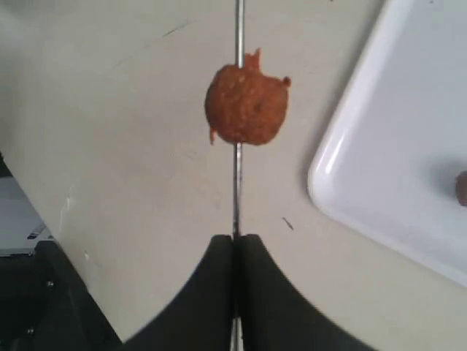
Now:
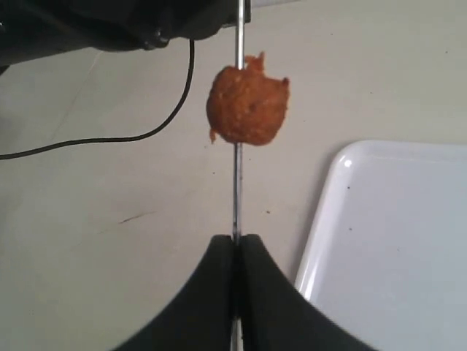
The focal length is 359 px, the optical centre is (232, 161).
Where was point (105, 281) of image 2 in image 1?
[151, 92]
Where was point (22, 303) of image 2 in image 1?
[73, 118]
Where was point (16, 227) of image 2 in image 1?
[58, 53]
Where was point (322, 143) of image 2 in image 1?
out of view
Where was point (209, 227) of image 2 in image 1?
[260, 28]
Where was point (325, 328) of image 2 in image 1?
on the gripper
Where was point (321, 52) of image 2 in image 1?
out of view
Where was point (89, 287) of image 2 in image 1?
[136, 98]
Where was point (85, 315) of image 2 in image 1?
[134, 122]
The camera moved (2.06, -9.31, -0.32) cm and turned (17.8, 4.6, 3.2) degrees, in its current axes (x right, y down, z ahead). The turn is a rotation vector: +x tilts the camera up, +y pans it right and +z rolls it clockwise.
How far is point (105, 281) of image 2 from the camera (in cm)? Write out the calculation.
Match in image 1: (151, 92)
Lens distortion: small
Without the rotation = (151, 92) rotated by (-17.8, -4.6, -3.2) degrees = (120, 210)
Parallax in y = 210 - 281 = -71 px
Pixels from centre = 210 - 161 = 49 px
Depth = (focal length * move down - pixels from centre * move ahead) / parallax = (359 * (-9.31) - 49 * (-0.32)) / (-71) = (-3342.29 - (-15.68)) / (-71) = -3326.61 / (-71) = 46.9 cm
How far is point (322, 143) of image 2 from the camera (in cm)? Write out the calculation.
Match in image 1: out of view, so can't triangulate
Depth ~ 36.9 cm
